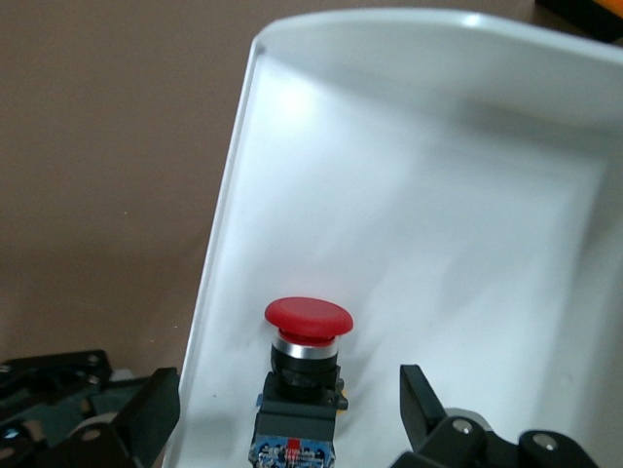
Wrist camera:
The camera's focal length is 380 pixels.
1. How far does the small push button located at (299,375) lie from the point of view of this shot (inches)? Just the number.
6.0
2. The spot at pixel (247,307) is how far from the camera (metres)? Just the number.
0.181
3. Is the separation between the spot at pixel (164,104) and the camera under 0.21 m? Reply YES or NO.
NO
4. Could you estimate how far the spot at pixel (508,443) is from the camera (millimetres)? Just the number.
104
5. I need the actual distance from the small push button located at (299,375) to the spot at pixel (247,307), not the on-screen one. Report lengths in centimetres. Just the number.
4.4
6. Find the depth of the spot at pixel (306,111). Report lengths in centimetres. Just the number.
17.6
